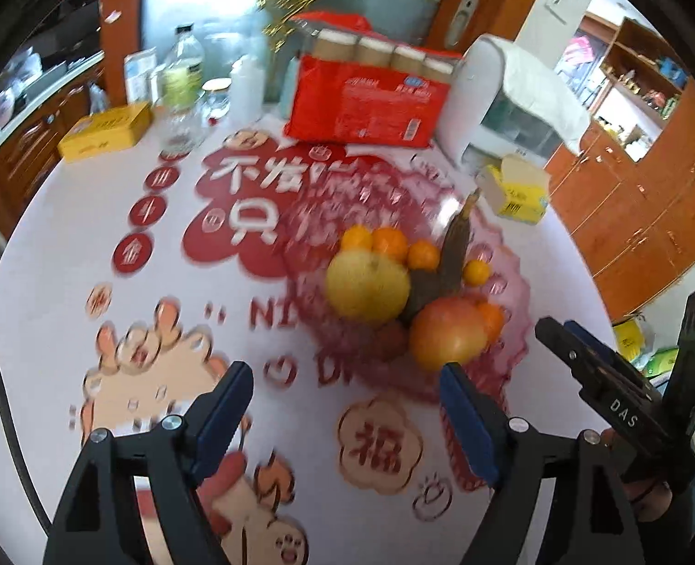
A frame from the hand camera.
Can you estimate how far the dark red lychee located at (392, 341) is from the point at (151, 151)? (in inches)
18.4 inches

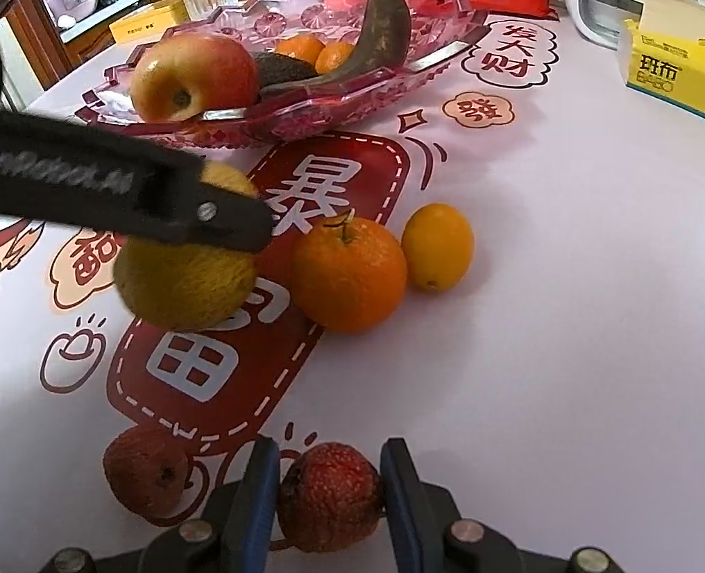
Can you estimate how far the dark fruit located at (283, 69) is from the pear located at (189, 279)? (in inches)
7.0 inches

